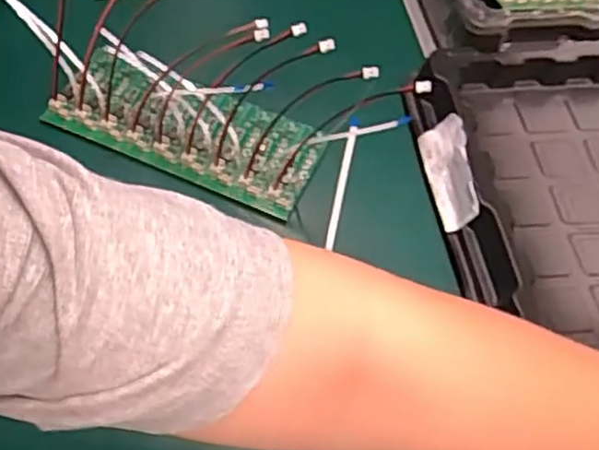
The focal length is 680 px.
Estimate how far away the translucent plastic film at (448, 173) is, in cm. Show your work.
Endpoints: (437, 122), (463, 229)
True span ≈ 7.3 cm
Apparent span = √((463 − 437)² + (229 − 122)²) = 110 px
Distance from the camera = focal length × true span / apparent span = 680 × 7.3 / 110 = 45.1 cm
